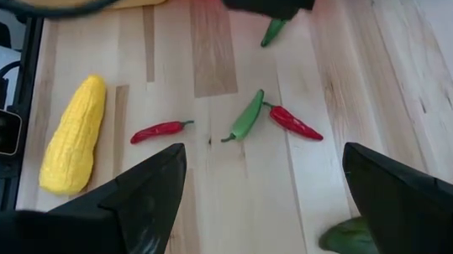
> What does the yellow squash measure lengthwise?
approx. 11.7 cm
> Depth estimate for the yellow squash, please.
approx. 25.2 cm
